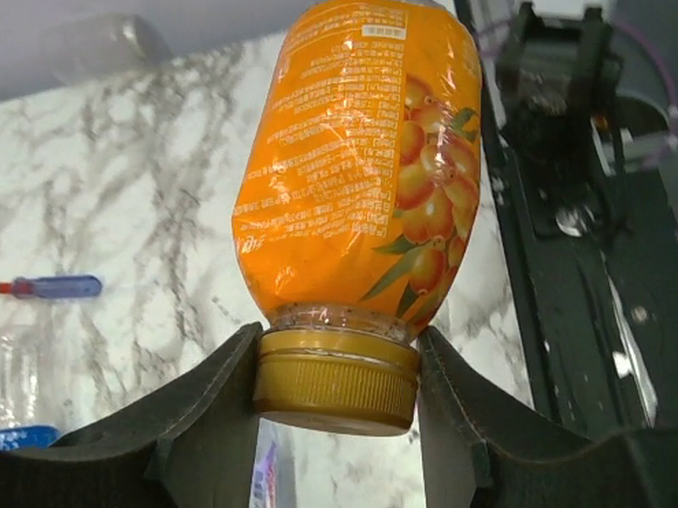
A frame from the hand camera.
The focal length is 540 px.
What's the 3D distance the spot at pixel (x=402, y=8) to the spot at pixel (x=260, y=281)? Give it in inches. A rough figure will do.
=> 3
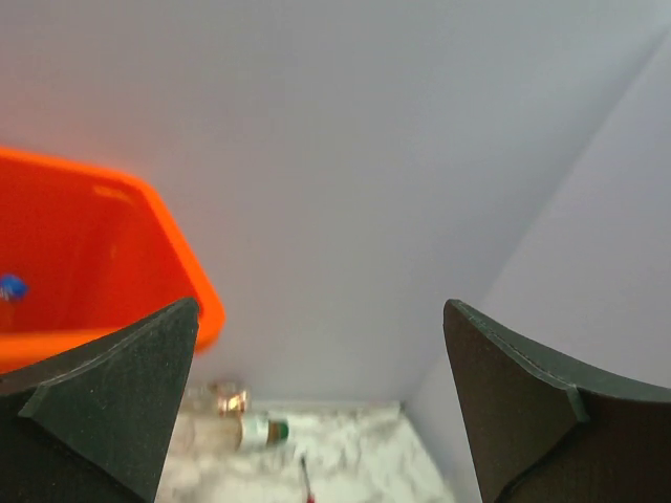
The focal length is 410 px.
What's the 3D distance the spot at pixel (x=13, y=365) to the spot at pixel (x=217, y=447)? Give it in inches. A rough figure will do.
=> 19
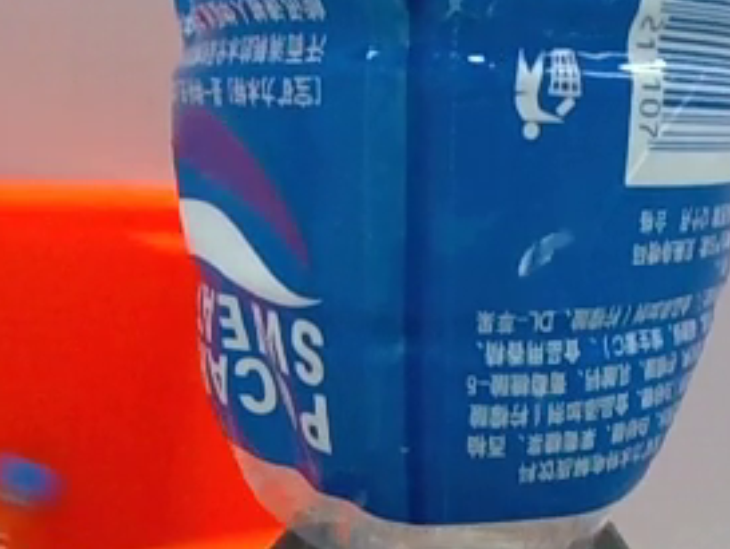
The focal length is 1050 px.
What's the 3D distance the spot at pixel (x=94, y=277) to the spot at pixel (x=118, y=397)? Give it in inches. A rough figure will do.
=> 3
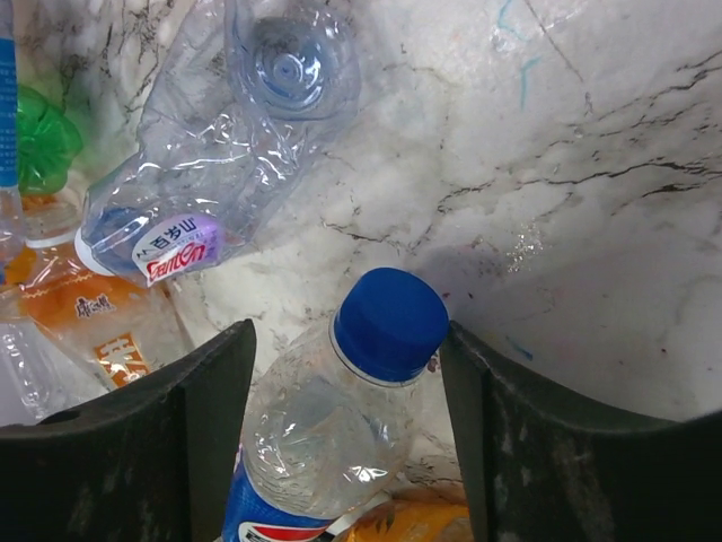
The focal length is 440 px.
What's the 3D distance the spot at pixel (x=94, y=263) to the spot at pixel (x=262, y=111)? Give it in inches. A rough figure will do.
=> 6
